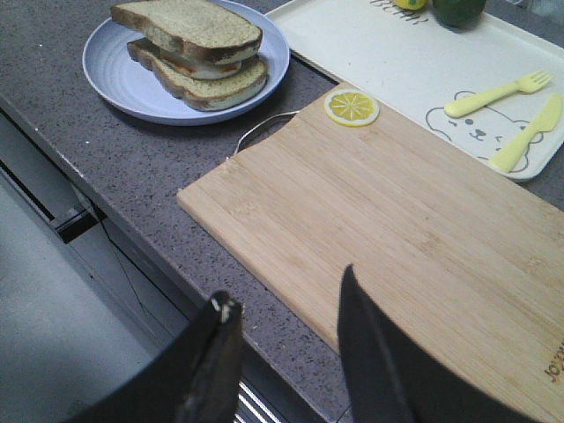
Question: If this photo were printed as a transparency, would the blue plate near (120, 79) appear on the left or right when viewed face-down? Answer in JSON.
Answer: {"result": "right"}

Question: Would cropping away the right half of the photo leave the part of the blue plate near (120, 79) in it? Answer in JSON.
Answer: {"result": "yes"}

